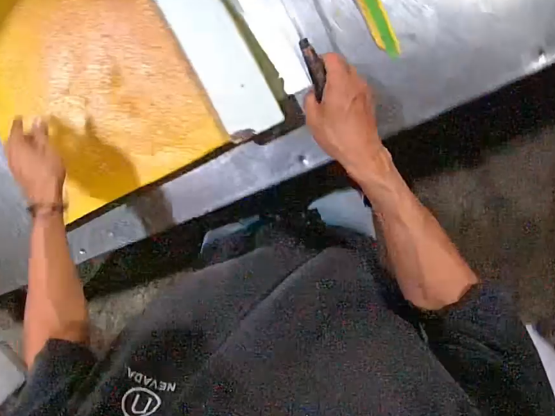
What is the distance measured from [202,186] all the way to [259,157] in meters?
0.091

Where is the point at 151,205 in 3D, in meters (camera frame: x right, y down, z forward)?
(-0.185, -0.004, 0.561)

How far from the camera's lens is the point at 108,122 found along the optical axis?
502 mm

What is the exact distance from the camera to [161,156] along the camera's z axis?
508 mm

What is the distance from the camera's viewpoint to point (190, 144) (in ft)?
1.646

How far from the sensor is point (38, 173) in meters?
0.402

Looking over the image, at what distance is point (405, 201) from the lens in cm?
38.3

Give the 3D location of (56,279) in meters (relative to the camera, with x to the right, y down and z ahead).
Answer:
(-0.232, 0.079, 0.370)

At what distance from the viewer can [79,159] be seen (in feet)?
1.699

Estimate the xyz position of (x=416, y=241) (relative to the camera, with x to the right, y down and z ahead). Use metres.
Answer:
(0.142, 0.033, 0.379)

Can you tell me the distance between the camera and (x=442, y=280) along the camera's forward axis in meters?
0.378

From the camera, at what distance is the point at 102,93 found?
1.622 ft

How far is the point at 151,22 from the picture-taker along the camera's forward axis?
1.526 feet
